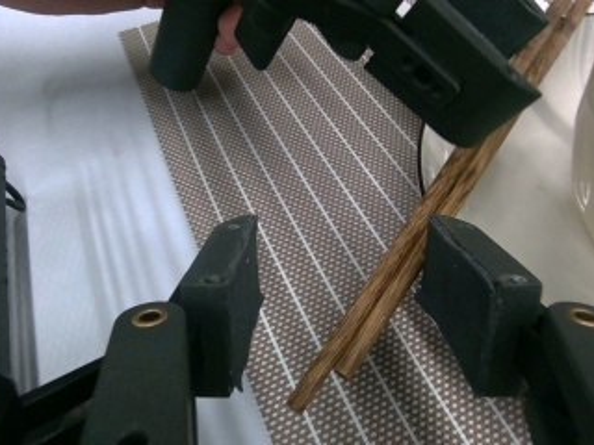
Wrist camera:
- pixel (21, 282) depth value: 6 inches
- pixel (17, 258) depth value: 6 inches
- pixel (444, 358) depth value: 5 inches
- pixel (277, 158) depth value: 7 inches
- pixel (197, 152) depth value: 7 inches
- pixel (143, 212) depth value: 7 inches
